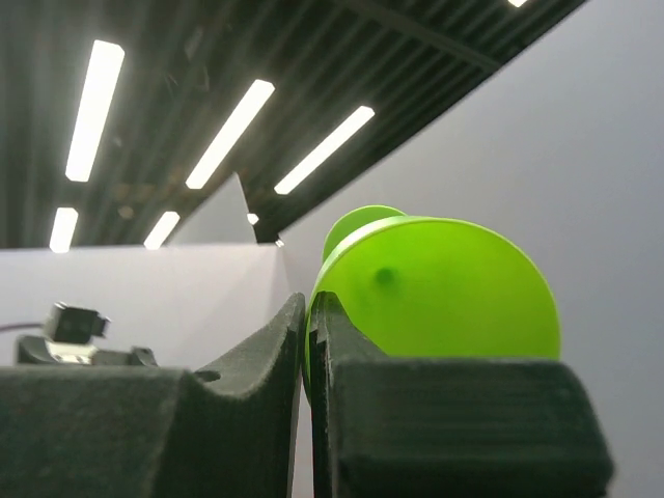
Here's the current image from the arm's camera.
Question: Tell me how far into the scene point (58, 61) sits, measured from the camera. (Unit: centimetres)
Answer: Point (58, 61) sits about 194.0cm away.

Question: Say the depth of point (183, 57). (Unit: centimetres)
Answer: Close to 210.8cm.

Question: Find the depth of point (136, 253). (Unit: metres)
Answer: Depth: 0.927m.

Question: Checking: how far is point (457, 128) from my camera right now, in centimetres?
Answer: I'd estimate 72.6cm.

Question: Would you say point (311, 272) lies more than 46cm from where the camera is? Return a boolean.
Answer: true

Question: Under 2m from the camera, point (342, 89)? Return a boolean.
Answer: false

